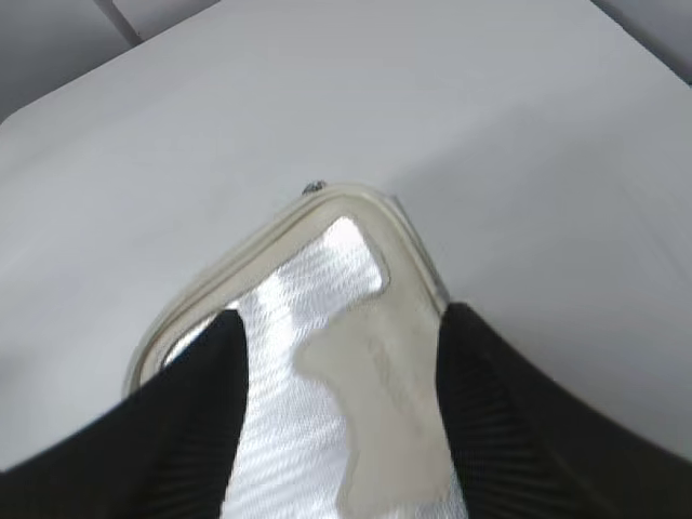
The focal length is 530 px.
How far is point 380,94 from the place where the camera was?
409 mm

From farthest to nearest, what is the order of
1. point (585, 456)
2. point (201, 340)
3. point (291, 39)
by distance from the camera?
point (291, 39) > point (201, 340) > point (585, 456)

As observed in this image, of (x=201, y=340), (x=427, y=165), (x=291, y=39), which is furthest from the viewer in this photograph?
(x=291, y=39)

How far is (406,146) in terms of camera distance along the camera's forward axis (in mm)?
376

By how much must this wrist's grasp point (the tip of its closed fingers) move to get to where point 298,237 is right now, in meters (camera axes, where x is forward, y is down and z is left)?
(0.112, -0.027, 0.021)

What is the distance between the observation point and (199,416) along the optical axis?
0.286 ft

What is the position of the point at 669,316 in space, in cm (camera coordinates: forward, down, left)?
(26.6, 3.8, -16.0)

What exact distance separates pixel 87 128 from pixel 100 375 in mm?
276

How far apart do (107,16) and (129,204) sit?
0.805 ft

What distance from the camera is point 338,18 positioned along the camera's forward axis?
469mm

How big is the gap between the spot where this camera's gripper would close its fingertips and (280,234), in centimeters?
12.2

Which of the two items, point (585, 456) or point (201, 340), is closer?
point (585, 456)

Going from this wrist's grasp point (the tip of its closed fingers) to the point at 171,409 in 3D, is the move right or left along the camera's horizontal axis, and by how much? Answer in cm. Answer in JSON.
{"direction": "left", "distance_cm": 2.5}

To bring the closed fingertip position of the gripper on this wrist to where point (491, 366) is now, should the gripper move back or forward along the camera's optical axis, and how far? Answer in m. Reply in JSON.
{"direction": "back", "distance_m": 0.031}

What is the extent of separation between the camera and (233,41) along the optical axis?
51.4 cm

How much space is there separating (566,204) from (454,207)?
6.5cm

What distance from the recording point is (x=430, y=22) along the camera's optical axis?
1.392ft

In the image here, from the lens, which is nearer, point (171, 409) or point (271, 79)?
point (171, 409)

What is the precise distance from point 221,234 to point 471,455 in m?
0.329

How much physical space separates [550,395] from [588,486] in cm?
2.4

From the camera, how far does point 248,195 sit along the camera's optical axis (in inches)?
16.17

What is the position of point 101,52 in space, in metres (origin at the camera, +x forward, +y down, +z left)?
(0.602, -0.211, 0.278)

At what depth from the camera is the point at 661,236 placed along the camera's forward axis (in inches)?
11.29

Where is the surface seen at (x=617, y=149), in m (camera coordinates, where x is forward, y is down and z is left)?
(0.317, -0.053, -0.160)

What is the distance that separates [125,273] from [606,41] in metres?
0.386

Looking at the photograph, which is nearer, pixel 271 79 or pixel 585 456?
pixel 585 456

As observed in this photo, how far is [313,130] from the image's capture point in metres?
0.418
